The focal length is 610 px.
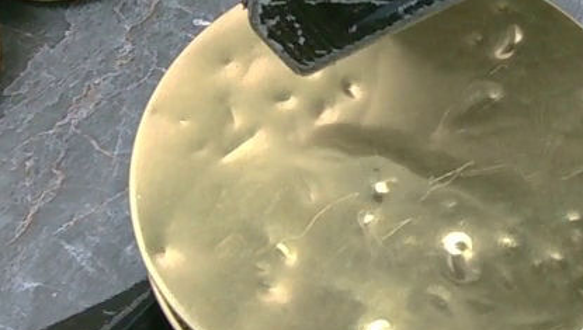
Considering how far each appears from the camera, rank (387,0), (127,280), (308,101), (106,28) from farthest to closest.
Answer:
1. (106,28)
2. (127,280)
3. (308,101)
4. (387,0)

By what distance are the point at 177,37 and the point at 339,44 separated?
0.124 metres

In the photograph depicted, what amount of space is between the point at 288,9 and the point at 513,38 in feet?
0.126

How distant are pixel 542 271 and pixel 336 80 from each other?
0.144 feet

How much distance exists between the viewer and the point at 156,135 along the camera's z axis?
0.101m

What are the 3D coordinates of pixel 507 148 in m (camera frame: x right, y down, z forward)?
(0.033, -0.003, 0.088)

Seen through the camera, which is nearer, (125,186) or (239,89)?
(239,89)

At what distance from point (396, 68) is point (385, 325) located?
0.041 metres

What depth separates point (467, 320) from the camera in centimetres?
7.9

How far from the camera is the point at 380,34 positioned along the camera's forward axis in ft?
0.270

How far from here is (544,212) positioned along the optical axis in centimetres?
8.3

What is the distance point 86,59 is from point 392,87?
0.129 metres

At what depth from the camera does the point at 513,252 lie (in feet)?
0.268

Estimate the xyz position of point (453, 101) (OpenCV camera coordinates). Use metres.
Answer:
(0.025, -0.010, 0.093)

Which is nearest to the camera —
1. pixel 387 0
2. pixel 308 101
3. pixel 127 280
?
pixel 387 0

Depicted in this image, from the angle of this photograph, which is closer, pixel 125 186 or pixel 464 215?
pixel 464 215

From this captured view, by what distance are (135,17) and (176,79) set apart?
10.9 cm

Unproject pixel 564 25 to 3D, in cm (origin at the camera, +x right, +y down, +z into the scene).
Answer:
(4.5, -2.3, 9.5)

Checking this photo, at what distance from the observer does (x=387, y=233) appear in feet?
0.284

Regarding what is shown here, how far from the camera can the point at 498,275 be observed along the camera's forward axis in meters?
0.081

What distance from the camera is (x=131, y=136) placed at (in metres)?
0.181

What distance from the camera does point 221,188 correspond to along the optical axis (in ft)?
0.310

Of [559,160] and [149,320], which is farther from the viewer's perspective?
[149,320]
